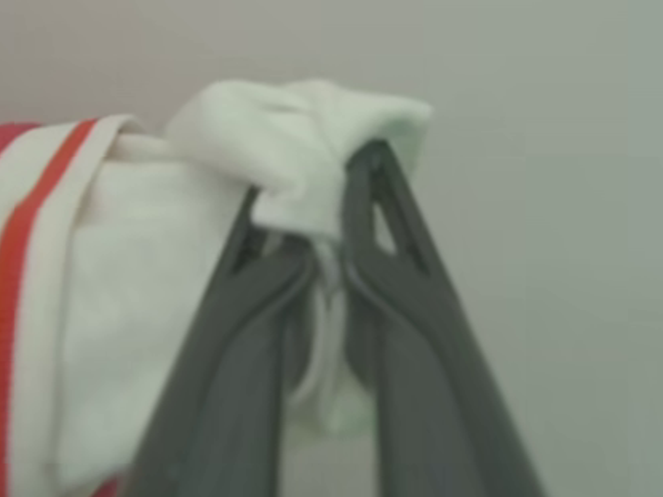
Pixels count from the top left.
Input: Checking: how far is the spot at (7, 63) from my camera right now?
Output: 29.7 cm
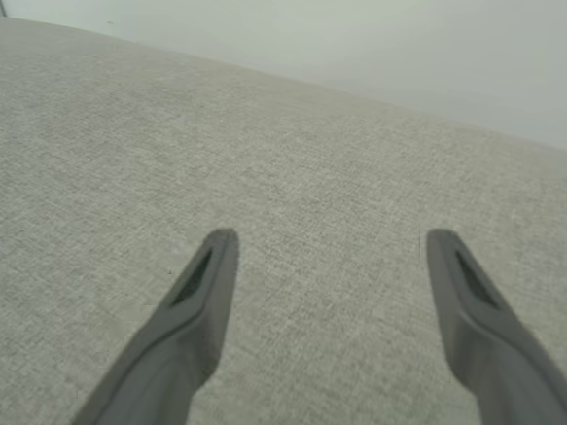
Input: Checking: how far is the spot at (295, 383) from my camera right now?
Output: 13.7 cm
